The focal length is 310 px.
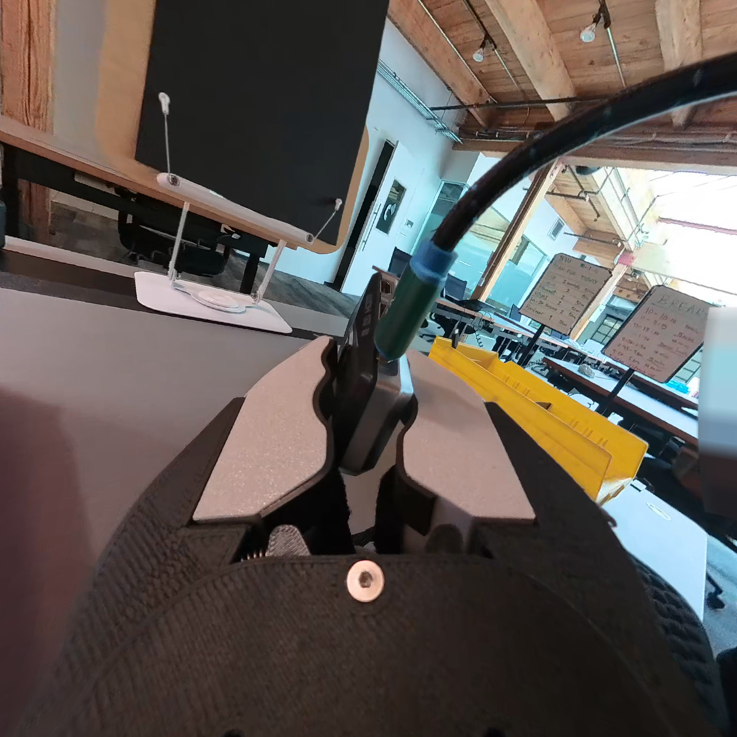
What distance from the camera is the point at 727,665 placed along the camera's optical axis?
264 millimetres

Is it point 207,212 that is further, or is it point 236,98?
point 207,212

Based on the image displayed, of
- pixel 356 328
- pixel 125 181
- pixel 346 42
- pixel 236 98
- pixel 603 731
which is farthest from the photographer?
pixel 125 181

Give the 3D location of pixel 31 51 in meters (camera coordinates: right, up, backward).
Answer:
(-1.716, 1.615, -1.574)

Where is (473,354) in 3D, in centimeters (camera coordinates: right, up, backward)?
(19.9, 2.6, -58.7)

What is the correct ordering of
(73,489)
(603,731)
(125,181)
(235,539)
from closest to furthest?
1. (603,731)
2. (235,539)
3. (73,489)
4. (125,181)

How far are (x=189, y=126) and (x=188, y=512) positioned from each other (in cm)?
50.0

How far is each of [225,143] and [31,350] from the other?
33.7 cm

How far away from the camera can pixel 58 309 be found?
0.327m

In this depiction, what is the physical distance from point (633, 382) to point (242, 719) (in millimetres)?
3181

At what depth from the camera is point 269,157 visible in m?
0.447

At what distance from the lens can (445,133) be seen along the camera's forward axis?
497.7 centimetres

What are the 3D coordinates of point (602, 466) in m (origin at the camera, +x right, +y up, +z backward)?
(0.244, -0.103, -0.322)

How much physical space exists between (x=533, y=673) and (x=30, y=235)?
2892 mm

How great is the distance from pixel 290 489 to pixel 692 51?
4621 millimetres

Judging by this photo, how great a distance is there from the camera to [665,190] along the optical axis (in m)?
4.461

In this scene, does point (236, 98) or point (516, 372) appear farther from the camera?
point (516, 372)

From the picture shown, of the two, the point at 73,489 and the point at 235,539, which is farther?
the point at 73,489

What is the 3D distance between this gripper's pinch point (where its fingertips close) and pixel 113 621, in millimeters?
114

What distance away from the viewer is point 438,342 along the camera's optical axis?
50.1cm

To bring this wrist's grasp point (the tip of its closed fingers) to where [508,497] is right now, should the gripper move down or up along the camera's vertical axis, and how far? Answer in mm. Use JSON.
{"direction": "down", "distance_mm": 37}

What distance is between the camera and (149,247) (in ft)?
4.598

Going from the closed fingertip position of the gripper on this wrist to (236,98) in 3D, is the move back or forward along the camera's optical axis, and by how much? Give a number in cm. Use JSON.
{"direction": "forward", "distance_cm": 26.4}

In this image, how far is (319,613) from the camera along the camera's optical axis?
0.046m

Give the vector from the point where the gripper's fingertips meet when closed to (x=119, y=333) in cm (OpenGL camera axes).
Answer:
(-26.8, 2.8, -19.0)

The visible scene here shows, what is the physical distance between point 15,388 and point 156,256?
1485 millimetres

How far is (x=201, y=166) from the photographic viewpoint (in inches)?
15.89
